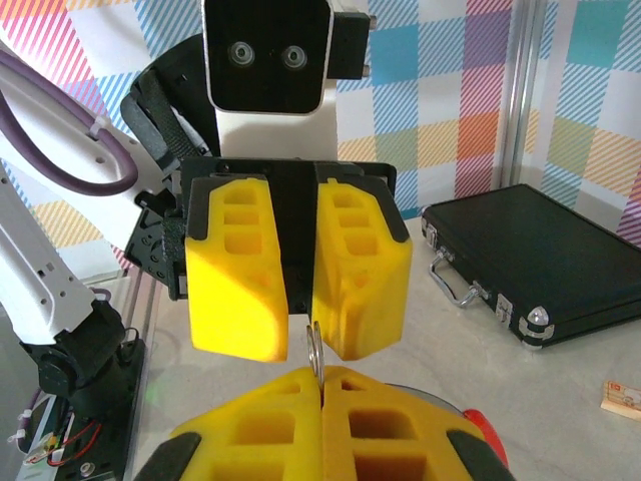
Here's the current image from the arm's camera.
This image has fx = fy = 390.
<question>How much depth separates the surface at 371,261 from the surface at 552,152?</question>
<answer>24.5 inches</answer>
<question>How far does the surface at 269,172 lie from the point of view of this shot?</question>
<answer>6.0 inches</answer>
<question>Give me the range from the camera to the surface at 587,118.</question>
<answer>25.1 inches</answer>
<question>Where along the depth axis is the surface at 22,303, counting from the camera?</question>
<answer>14.2 inches</answer>
<question>What's the as-the-crow-flies distance from the surface at 371,261 to the surface at 75,17?</question>
<answer>25.6 inches</answer>
<question>Determine whether the surface at 75,17 is positioned farther from the camera than the surface at 501,370.</question>
<answer>yes</answer>
<question>Could you tell me how far apart the surface at 22,303 and the surface at 552,152 really are?</question>
<answer>32.8 inches</answer>
